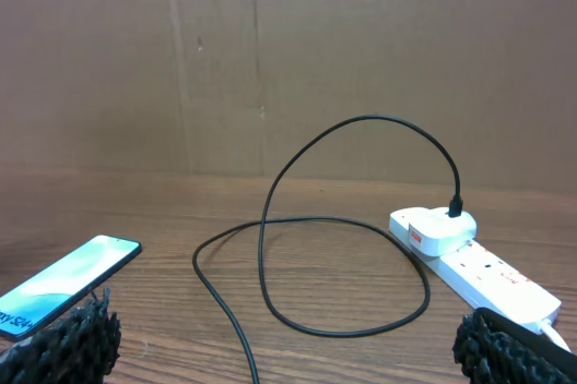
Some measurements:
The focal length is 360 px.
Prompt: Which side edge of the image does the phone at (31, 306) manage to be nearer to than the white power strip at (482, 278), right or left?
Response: left

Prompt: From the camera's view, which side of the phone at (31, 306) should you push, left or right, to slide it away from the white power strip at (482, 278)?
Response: right

